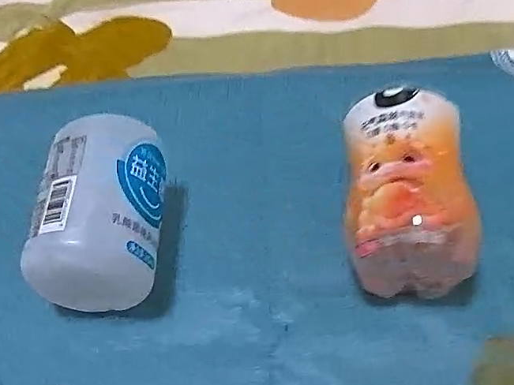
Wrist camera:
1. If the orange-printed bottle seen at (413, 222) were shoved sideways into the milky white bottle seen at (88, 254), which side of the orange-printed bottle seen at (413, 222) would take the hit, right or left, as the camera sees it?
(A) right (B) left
B
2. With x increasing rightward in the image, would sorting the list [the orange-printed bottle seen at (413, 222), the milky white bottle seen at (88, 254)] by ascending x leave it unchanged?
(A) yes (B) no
B
